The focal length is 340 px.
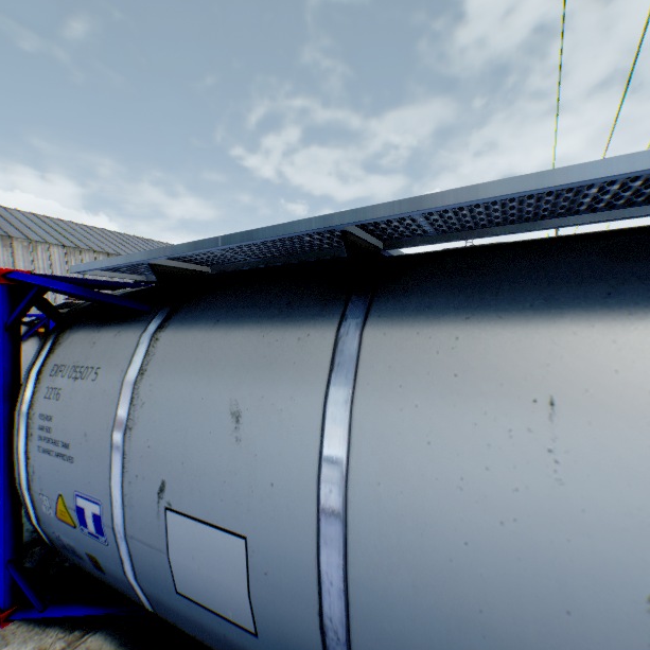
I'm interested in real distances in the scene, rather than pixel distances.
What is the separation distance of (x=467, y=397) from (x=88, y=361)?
8.62ft

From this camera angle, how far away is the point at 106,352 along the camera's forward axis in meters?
2.48

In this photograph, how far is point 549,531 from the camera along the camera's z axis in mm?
1044

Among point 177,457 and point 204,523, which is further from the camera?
point 177,457

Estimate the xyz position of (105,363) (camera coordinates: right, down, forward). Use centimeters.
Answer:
(-156, 27, 243)

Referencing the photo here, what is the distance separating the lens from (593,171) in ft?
3.51

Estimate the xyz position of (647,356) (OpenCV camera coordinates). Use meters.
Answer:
(1.00, 0.10, 1.05)

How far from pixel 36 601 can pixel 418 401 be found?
3750mm

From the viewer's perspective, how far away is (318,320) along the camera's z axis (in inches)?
67.9

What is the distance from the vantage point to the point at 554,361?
116 cm

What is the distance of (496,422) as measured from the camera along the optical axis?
3.84 ft

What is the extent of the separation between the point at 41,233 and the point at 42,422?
4494 cm

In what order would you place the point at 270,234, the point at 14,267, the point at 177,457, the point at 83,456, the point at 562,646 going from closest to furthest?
the point at 562,646, the point at 270,234, the point at 177,457, the point at 83,456, the point at 14,267

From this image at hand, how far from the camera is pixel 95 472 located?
89.0 inches

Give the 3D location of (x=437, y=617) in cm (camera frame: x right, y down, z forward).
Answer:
(39, 102, 120)

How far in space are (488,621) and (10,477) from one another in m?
3.75

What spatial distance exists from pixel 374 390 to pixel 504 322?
0.57 m

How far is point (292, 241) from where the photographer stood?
6.42ft

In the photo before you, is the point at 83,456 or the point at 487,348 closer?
the point at 487,348

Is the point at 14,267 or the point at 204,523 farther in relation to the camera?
the point at 14,267

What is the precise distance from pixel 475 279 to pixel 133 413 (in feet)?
6.90

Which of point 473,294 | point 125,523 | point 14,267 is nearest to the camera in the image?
point 473,294

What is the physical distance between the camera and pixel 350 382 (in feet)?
4.87
